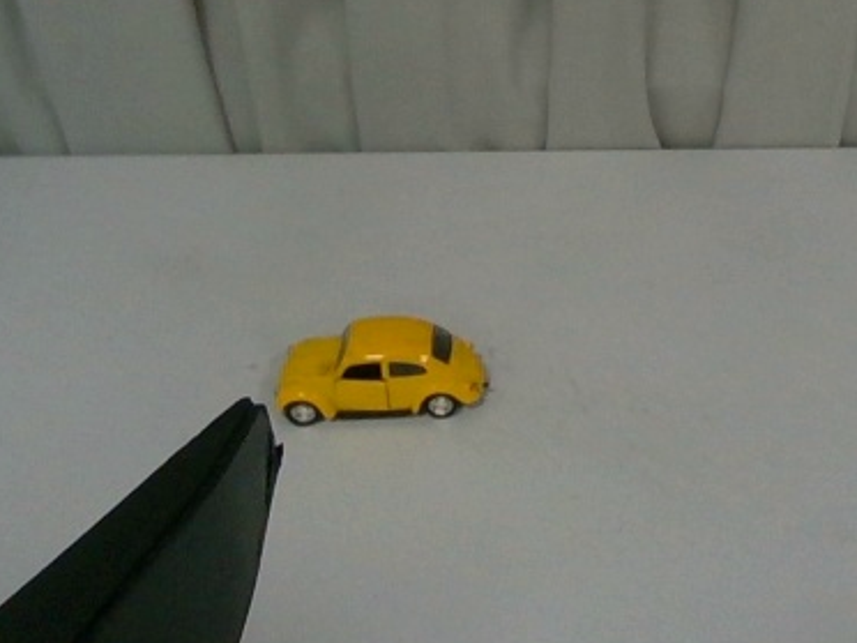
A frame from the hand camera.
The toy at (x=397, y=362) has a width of 5 cm.
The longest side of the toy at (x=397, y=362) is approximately 10 cm.
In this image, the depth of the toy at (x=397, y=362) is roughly 43 cm.
